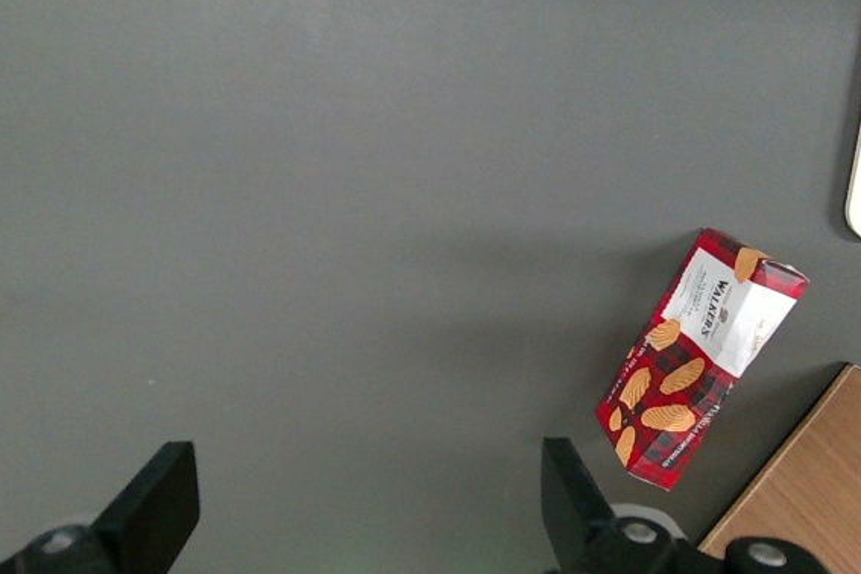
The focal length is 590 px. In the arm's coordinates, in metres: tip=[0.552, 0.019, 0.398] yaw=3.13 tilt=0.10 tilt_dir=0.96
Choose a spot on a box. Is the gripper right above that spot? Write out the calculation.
Box: at (729, 295)
Spot straight below the gripper: (416, 208)
Gap right in the picture ≈ 0.257 m
Gap up in the picture ≈ -0.059 m
Picture right, in the arm's axes = (cos(yaw), sin(yaw)) = (cos(3.13), sin(3.13)) = (-1.000, 0.012)
Picture up, in the arm's axes = (-sin(yaw), cos(yaw)) = (-0.012, -1.000)
Move = gap right * picture right + gap up * picture up = 0.257 * (-1.000, 0.012) + (-0.059) * (-0.012, -1.000) = (-0.256, 0.062) m
Target = tip + move = (0.552, 0.019) + (-0.256, 0.062) = (0.296, 0.081) m
Length of the move = sqrt((-0.256)^2 + 0.062^2) = 0.263 m
Lined up (within 0.02 m)? 0.263 >= 0.02, so no
